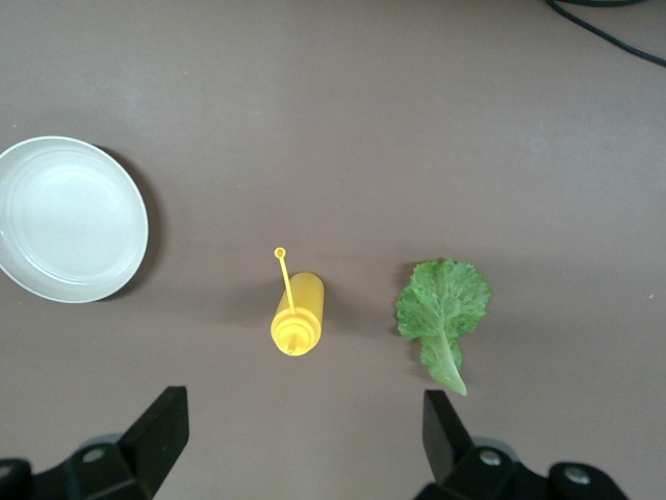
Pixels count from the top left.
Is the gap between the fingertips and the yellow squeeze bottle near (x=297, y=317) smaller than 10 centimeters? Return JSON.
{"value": false}
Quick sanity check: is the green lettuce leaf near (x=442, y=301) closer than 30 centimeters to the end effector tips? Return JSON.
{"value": false}
